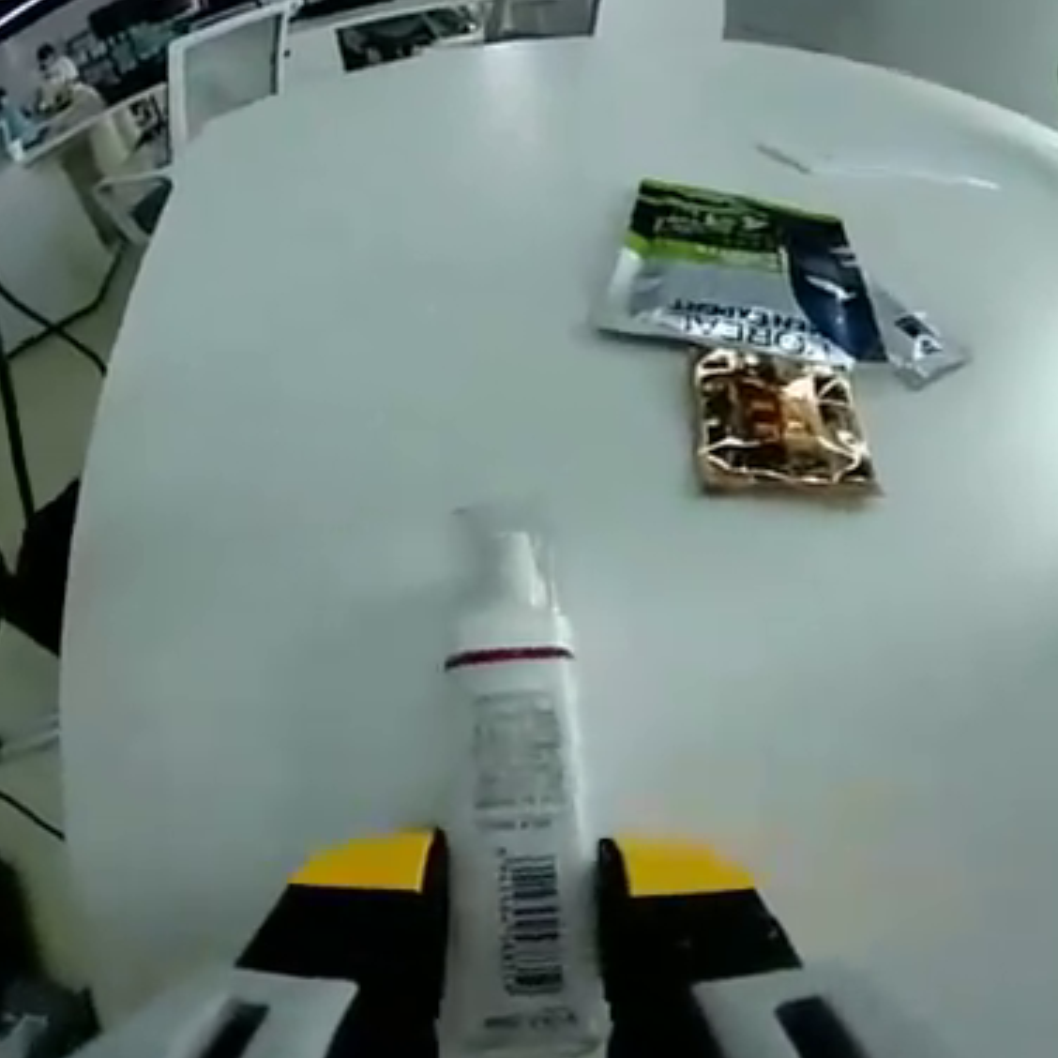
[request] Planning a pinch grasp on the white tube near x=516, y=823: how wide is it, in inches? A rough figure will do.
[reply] It measures about 1 inch.
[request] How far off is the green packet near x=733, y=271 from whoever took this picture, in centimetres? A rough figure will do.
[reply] The camera is 22 centimetres from the green packet near x=733, y=271.
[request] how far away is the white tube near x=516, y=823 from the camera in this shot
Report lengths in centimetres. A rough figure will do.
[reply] 10 centimetres or so.
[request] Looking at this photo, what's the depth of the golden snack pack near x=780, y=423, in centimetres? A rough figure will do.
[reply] 18 centimetres, roughly.
